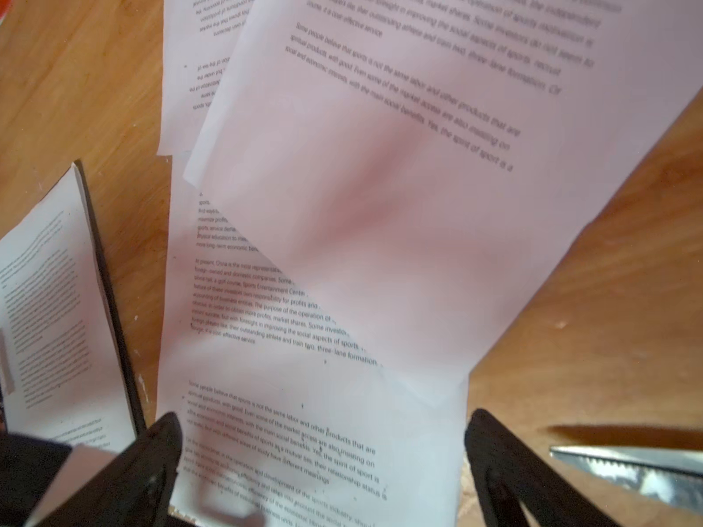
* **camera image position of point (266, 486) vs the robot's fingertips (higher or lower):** Lower
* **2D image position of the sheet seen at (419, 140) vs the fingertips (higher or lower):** Higher
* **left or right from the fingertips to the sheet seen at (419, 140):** Right
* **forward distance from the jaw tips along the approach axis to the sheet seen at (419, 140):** 9.2 cm
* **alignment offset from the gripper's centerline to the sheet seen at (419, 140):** 4.8 cm to the right, 6.9 cm up
